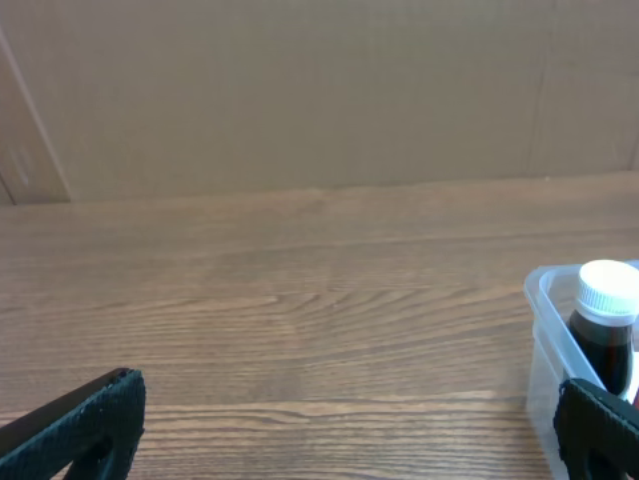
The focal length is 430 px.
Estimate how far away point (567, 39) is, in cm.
52.0
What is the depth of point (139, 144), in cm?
58.8
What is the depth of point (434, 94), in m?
0.552
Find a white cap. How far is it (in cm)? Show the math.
Location: (611, 282)
Edge pixels: (606, 324), (615, 262)
Span in the image = √((615 − 606)² + (324 − 262)²) = 63 px
Real span ≈ 3.2 cm
Depth = focal length × real span ÷ span in the image = 430 × 3.2 ÷ 63 = 21.8 cm
